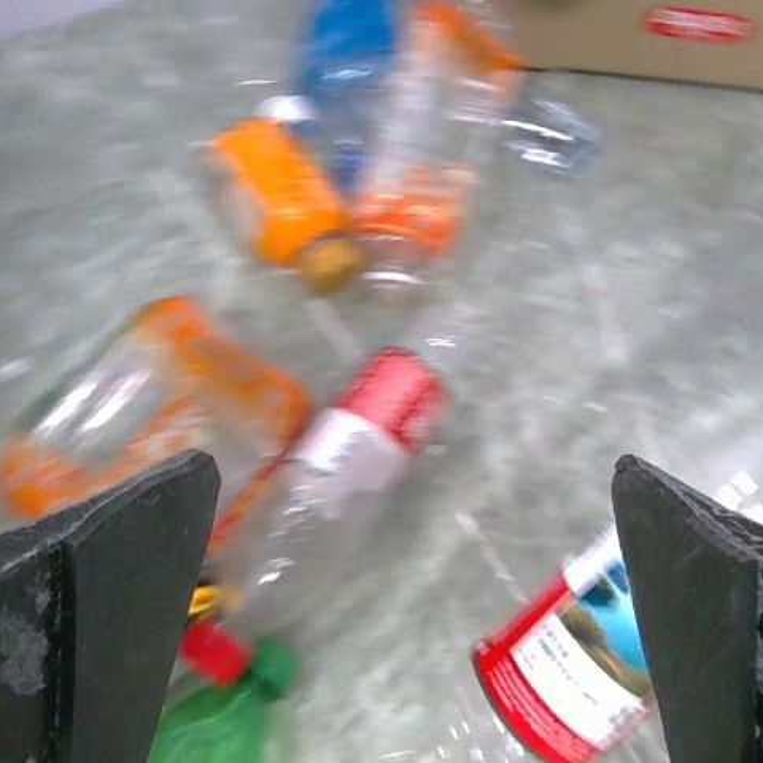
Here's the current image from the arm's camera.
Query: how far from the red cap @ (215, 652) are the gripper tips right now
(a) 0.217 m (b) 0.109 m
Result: a
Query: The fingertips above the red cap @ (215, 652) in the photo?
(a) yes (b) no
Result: a
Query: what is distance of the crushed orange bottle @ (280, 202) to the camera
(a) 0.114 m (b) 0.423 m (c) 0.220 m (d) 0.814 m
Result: b
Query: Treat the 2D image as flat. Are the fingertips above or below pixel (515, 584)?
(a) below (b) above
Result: b
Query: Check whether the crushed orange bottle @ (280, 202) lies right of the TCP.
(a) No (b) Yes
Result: a
